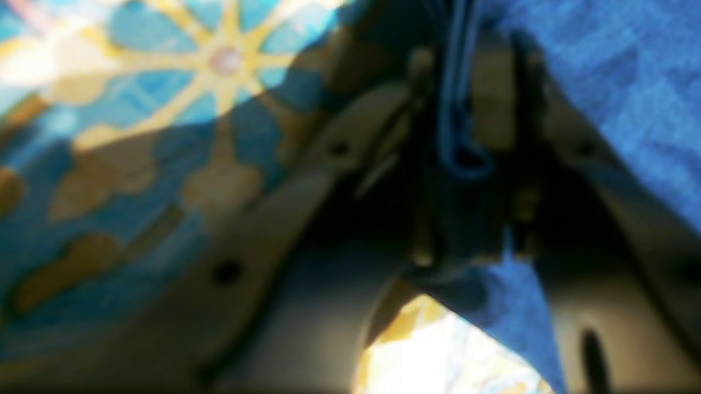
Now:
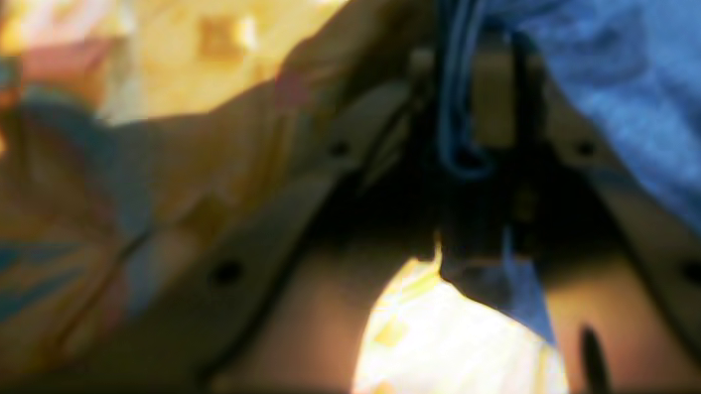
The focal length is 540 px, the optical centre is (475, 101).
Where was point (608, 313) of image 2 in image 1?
on the gripper
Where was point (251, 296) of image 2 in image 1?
on the gripper
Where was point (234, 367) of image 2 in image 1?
on the gripper
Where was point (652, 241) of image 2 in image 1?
on the gripper
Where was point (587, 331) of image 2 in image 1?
on the gripper
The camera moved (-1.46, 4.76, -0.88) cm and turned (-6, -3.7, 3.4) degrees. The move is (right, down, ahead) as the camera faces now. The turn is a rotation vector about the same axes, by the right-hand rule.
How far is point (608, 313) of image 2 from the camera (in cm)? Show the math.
Same point in image 1: it moves with the camera, so can't triangulate
Depth ≈ 7.3 cm
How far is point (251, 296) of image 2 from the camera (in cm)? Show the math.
Same point in image 1: it moves with the camera, so can't triangulate
Depth ≈ 6.0 cm
